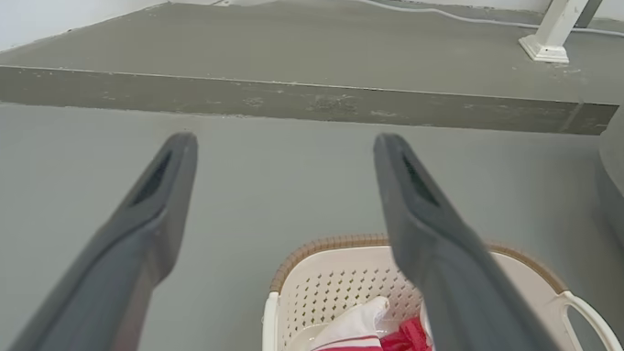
[INFO] the spot at pixel [342, 160] distance from the spot at pixel [235, 210] (inches): 7.4
[INFO] the spot at pixel [312, 253] distance from lens (inches): 16.8
[INFO] camera depth of the spot at pixel [337, 258] (inches): 17.6
[INFO] farther target (the spot at pixel [279, 136], the spot at pixel [235, 210]): spot at pixel [279, 136]
